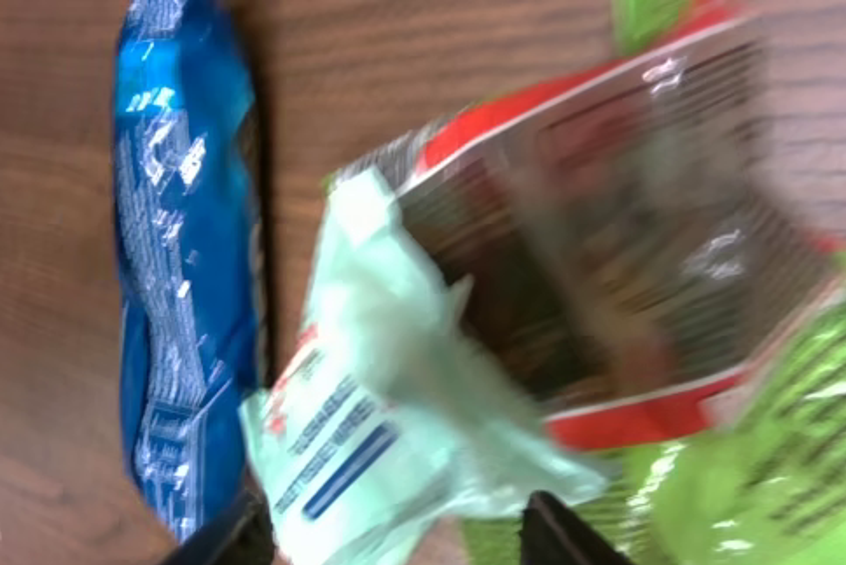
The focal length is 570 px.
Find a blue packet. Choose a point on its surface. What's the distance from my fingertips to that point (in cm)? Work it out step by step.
Where the fingertips would meet: at (392, 520), depth: about 9.5 cm
Blue packet: at (186, 202), depth: about 16.8 cm
Forward = object depth - fingertip depth = 16.8 - 9.5 = 7.3 cm
Right of the fingertips: about -6.1 cm
Down from the fingertips: about -6.7 cm
Total distance = sqrt(forward^2 + right^2 + down^2) = sqrt(7.3^2 + (-6.1)^2 + (-6.7)^2) = 11.6 cm
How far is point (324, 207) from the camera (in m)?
0.190
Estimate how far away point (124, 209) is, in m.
0.172
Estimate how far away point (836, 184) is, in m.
0.131
